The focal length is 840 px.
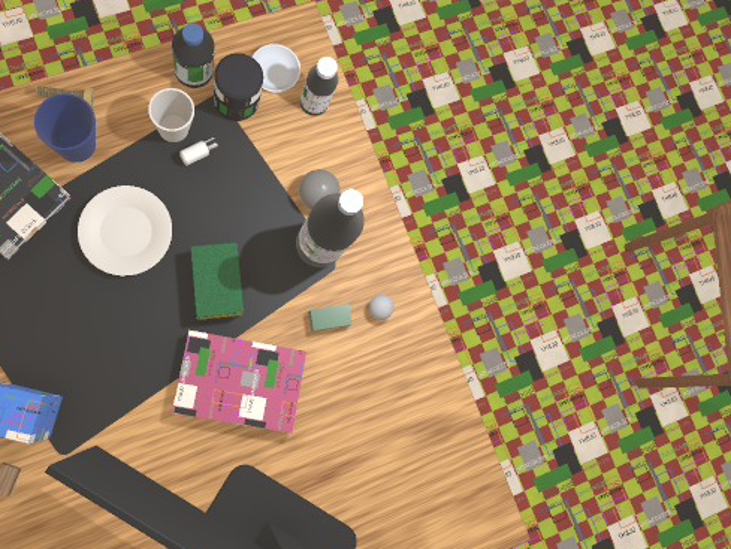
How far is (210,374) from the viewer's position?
4.128ft

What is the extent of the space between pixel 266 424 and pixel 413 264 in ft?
1.138

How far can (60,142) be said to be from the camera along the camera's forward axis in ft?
4.231

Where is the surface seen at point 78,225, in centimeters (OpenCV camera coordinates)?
(-43.6, -7.5, 126.4)

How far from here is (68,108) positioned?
123.5cm

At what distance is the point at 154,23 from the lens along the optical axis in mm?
2243

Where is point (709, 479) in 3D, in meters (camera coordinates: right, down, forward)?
(0.940, 0.558, 2.351)

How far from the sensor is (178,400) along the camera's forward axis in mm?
1244

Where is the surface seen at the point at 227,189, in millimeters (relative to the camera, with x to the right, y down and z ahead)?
(-220, -136, 1331)

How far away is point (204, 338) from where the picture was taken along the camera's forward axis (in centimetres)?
126.4

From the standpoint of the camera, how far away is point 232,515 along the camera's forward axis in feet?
4.116

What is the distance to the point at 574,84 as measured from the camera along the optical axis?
8.049 ft

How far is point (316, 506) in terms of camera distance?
50.42 inches

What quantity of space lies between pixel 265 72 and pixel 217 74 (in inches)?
5.62
